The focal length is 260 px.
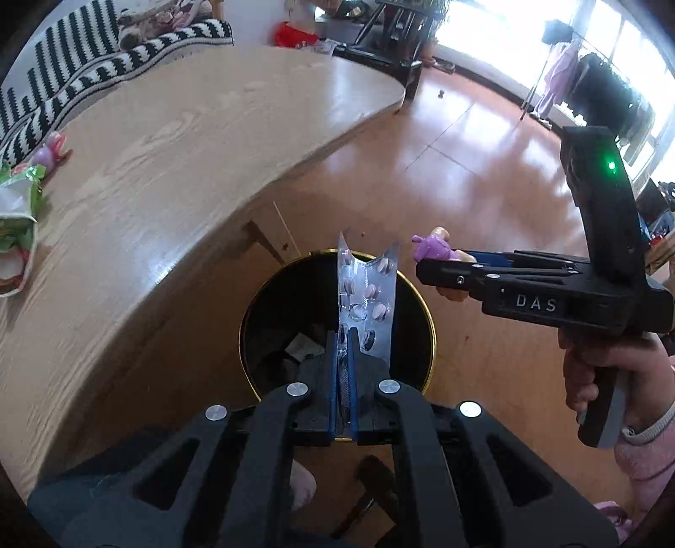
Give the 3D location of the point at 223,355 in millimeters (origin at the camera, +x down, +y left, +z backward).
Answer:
(178, 251, -509)

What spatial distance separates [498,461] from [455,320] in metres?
0.637

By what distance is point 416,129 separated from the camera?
1087 mm

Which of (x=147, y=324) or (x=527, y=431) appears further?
(x=527, y=431)

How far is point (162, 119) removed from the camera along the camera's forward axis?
0.190m

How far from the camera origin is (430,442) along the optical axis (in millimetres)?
52

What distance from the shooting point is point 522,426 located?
0.488 metres

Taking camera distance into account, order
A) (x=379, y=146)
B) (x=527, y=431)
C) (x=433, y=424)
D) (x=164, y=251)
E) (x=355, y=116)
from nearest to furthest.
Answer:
(x=433, y=424) → (x=164, y=251) → (x=355, y=116) → (x=527, y=431) → (x=379, y=146)

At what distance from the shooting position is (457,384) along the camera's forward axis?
0.539m

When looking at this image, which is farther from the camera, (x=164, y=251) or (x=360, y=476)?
(x=360, y=476)

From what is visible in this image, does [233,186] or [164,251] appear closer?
[164,251]

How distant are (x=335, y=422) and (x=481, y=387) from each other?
2.106ft

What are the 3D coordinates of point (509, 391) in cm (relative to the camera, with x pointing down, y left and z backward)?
(32.0, -46.3, -53.5)

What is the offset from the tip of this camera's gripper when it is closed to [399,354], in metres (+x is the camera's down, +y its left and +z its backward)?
(0.091, -0.095, -0.251)

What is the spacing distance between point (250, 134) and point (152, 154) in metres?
0.089

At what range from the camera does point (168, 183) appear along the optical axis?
0.476 feet

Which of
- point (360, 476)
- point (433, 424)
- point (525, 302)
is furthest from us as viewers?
point (360, 476)

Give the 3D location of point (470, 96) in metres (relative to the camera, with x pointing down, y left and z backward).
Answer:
(-1.551, -1.152, -1.657)

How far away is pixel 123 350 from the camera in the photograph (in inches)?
3.91

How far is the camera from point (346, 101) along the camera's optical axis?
0.226 m

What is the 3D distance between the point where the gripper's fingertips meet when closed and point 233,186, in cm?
11.3

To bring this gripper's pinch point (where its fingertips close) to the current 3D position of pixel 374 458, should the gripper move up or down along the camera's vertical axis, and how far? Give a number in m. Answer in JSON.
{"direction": "down", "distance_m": 0.353}

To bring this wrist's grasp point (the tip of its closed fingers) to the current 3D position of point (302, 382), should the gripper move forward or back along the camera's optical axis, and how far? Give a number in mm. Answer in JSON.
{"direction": "back", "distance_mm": 51}

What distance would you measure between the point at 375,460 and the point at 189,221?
21.54 inches

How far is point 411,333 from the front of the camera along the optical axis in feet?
1.175

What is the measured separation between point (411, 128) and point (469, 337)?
994 millimetres

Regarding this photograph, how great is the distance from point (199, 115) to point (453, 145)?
3.988 feet
